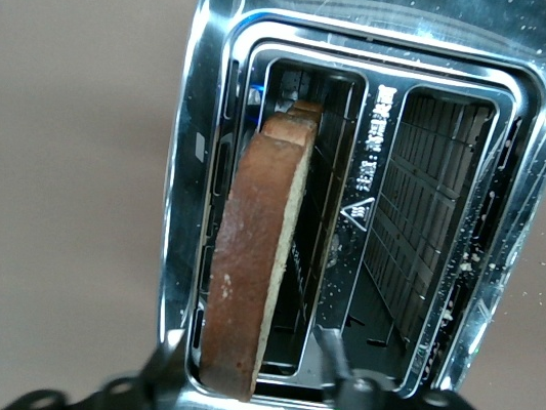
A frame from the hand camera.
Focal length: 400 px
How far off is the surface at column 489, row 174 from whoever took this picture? Approximately 15.7 cm.
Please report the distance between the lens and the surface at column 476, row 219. I'd say 16.3 cm.
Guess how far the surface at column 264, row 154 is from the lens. Close to 12.5 cm.
